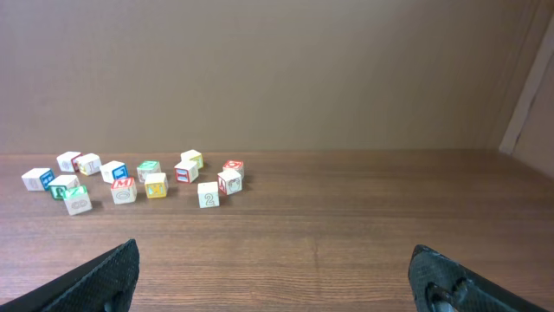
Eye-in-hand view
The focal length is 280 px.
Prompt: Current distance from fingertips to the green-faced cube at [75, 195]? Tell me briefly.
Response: 438 mm from the fingertips.

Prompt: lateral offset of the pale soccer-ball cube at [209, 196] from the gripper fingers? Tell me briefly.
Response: 102 mm left, roughly.

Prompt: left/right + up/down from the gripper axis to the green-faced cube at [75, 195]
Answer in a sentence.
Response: Move 299 mm left and 156 mm down.

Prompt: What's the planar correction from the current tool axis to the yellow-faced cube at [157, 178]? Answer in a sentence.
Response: Go 196 mm left and 156 mm down.

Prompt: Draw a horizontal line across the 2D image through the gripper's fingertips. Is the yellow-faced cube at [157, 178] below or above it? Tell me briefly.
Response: The yellow-faced cube at [157, 178] appears above the gripper's fingertips in the 2D image.

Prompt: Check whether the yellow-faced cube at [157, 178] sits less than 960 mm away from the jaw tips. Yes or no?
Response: Yes.

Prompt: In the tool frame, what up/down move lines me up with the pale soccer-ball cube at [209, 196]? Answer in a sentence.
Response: Move 165 mm down.

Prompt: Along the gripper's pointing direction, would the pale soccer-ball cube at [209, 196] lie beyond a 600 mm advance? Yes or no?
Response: No.

